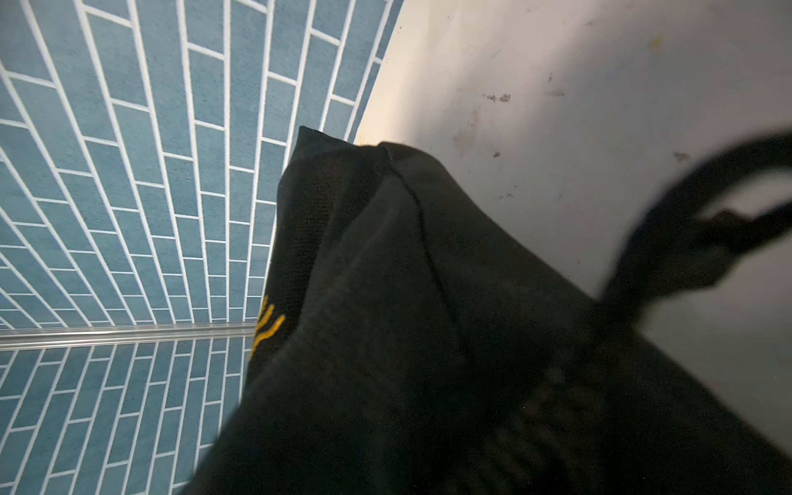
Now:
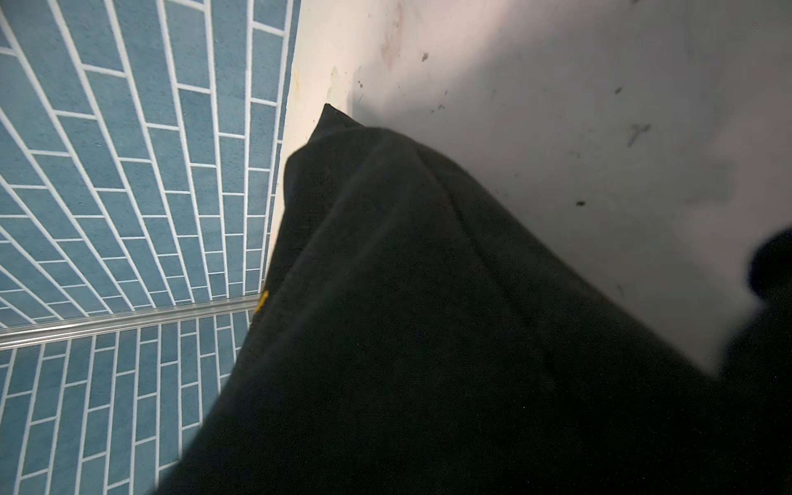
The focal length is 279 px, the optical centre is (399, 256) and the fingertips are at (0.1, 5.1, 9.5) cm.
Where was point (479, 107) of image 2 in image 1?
[545, 202]
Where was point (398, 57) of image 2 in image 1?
[470, 149]
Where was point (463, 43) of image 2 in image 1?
[533, 152]
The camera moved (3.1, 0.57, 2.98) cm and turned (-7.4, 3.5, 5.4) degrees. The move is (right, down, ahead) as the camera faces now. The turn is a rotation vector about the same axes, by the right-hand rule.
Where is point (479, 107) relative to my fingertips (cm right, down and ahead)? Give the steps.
In image 1: (545, 202)
Lens distortion: small, but non-square pixels can throw off triangulation
Depth by eye ≈ 11.5 cm
Right of the camera ≈ 3.3 cm
Down from the camera ≈ -5.8 cm
From the fingertips = (right, down, depth) - fingertips = (3.3, -5.8, 11.5) - (0.1, 5.1, 9.5) = (3.2, -10.9, 2.0) cm
If I closed now, would that point be between the fingertips? no
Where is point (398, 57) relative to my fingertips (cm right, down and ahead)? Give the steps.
In image 1: (470, 149)
Lens distortion: small
With the camera's turn undone = (470, 149) rotated by (7.4, -3.5, -5.4) degrees = (443, 101)
Disparity in x = 443 - 398 = 45 px
Pixels from centre = 443 - 399 = 44 px
Depth = (focal length * move right - pixels from centre * move ahead) / disparity = (279 * 3.1 - 44 * 2.98) / 45 = (864.9 - 131.12) / 45 = 733.78 / 45 = 16.3 cm
Right of the camera ≈ 0.0 cm
Down from the camera ≈ -10.9 cm
From the fingertips = (right, down, depth) - fingertips = (0.0, -10.9, 16.3) - (0.1, 5.1, 9.5) = (-0.1, -16.0, 6.8) cm
If I closed now, would that point be between the fingertips? no
